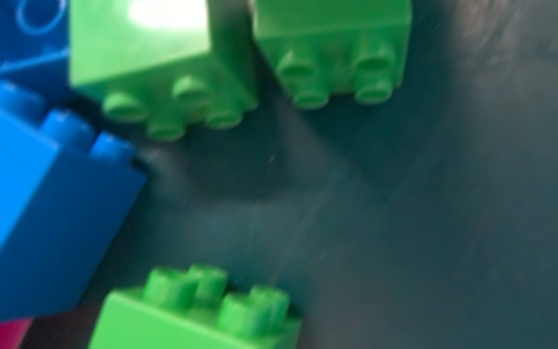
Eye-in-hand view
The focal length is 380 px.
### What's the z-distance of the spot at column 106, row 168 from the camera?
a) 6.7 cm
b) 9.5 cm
b)

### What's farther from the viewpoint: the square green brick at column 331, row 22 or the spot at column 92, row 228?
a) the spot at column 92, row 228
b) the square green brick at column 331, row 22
a)

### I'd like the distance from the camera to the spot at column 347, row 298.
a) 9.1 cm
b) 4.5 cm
a)

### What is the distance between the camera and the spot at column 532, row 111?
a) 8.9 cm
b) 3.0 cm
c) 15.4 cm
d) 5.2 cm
a)

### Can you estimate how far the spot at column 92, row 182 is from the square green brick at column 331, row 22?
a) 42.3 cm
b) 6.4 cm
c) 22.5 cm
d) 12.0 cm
b)

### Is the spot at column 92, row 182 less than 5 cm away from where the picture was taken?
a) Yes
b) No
b)

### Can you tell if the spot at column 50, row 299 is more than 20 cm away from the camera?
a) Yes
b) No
b)

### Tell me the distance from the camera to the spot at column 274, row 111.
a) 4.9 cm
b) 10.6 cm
b)

